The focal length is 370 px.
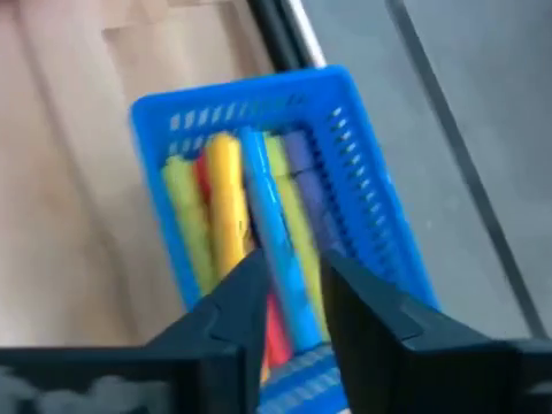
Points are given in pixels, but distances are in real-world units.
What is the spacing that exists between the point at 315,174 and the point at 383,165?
44mm

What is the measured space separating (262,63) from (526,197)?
1.612 m

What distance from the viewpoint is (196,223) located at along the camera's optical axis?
187 mm

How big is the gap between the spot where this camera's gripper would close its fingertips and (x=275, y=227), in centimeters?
8.8

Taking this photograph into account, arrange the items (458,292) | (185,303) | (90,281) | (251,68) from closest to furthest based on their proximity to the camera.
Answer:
1. (185,303)
2. (90,281)
3. (251,68)
4. (458,292)

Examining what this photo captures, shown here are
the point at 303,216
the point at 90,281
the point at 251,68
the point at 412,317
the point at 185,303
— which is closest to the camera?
the point at 412,317

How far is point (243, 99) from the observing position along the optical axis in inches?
7.04

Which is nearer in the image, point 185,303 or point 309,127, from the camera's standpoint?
point 185,303

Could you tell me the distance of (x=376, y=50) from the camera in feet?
4.558

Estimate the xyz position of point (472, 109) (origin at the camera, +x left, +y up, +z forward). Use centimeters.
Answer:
(-77.5, 38.5, 149.7)

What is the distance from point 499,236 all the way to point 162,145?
152.7cm

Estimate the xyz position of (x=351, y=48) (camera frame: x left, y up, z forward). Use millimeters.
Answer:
(-270, 571, 1353)

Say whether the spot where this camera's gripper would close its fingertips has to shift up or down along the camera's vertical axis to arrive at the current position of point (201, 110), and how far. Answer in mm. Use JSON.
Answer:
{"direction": "up", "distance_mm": 62}

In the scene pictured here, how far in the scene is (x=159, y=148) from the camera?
0.590 ft

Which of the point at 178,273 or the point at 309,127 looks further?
the point at 309,127

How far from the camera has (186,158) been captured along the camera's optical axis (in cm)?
19.8

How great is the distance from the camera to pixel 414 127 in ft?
4.521

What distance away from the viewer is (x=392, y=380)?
6.4cm

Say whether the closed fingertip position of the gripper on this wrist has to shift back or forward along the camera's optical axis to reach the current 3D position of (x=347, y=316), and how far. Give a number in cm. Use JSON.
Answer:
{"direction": "back", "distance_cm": 2.6}

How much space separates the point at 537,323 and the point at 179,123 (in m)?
1.645

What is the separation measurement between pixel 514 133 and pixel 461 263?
0.640 m

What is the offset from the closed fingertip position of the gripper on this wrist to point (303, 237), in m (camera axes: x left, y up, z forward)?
(-0.008, 0.001, 0.101)

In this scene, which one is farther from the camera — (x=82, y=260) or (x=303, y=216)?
(x=303, y=216)

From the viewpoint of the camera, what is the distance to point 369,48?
138.0cm

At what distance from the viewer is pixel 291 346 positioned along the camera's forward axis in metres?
0.193

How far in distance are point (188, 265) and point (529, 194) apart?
1.720 metres

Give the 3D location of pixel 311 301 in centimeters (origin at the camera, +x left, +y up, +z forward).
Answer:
(-1.8, -5.0, 20.1)
